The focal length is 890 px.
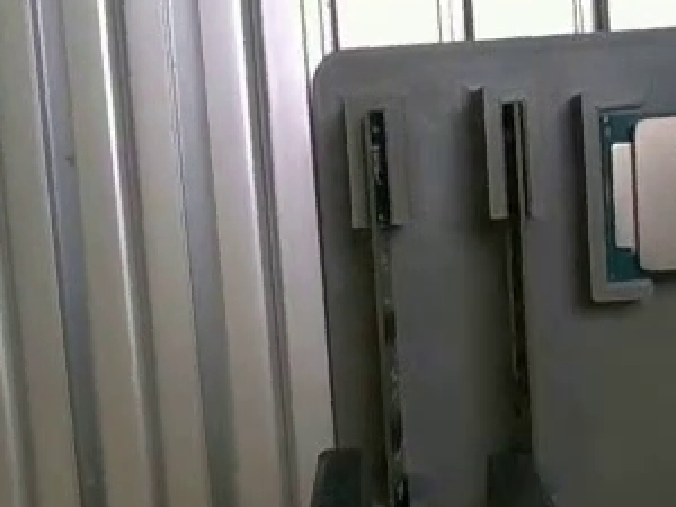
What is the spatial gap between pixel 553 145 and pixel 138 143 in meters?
0.121

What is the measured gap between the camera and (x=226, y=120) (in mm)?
262

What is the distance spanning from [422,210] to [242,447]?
0.293ft

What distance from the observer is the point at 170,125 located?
262 millimetres

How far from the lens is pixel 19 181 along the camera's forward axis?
0.265 meters

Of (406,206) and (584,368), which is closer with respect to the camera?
(406,206)

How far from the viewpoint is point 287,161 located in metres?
0.261

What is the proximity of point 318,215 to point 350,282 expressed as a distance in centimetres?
2.2

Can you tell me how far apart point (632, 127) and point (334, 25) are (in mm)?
89

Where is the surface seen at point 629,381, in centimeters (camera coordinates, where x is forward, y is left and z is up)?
(25.6, -8.5, -3.7)

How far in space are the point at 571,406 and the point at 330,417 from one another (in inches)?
2.78

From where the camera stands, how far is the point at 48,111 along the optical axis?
264mm

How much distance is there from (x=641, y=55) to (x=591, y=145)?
0.033 meters

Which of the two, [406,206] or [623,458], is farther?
[623,458]

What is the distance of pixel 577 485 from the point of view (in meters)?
0.259

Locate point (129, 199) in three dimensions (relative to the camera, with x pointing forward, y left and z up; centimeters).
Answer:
(26.5, 6.2, 1.6)

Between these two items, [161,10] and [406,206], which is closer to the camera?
[406,206]

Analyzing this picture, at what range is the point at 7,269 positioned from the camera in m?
0.268

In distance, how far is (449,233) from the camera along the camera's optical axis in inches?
10.04

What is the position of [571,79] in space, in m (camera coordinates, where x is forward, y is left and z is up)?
(0.250, -0.066, 0.049)

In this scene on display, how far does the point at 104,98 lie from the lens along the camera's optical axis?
0.262m
